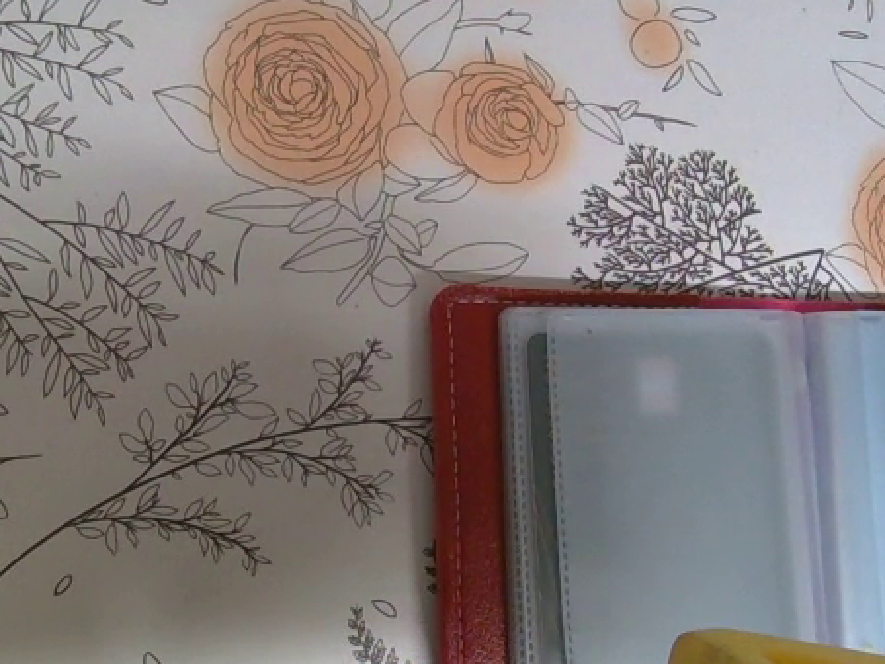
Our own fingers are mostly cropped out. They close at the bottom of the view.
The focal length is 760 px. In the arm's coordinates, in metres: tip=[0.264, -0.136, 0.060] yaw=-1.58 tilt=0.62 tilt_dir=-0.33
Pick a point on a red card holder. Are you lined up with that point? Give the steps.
Red card holder: at (483, 559)
Going straight down, the gripper lands at: (290, 604)
Offset right in the image: about 0.036 m
Offset up in the image: about 0.007 m
Image right, in the arm's axes = (cos(yaw), sin(yaw)) = (cos(-1.58), sin(-1.58)) = (-0.009, -1.000)
Image up, in the arm's axes = (-sin(yaw), cos(yaw)) = (1.000, -0.009)
Move = offset right * image right + offset up * image up = 0.036 * (-0.009, -1.000) + 0.007 * (1.000, -0.009) = (0.007, -0.036) m
Target = tip + move = (0.264, -0.136) + (0.007, -0.036) = (0.271, -0.172) m
Length of the move = sqrt(0.007^2 + (-0.036)^2) = 0.037 m
Lined up (within 0.02 m)? 0.037 >= 0.02, so no
